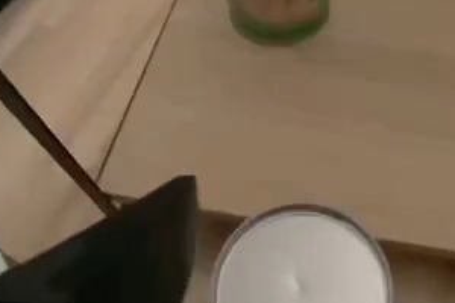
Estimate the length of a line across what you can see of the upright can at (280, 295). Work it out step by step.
Physical size ≈ 6.9 cm
Edges: (211, 295), (392, 295)
Apparent size = 392 - 211 = 181 px
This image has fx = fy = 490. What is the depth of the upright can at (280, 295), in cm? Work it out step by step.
Distance from the camera = focal length · physical size / apparent size = 490 · 6.9 / 181 = 18.7 cm
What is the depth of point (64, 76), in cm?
36.1
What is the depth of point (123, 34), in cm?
38.3
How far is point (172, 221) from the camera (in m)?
0.087
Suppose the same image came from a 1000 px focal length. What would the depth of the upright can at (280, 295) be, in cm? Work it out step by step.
Distance from the camera = focal length · physical size / apparent size = 1000 · 6.9 / 181 = 38.1 cm
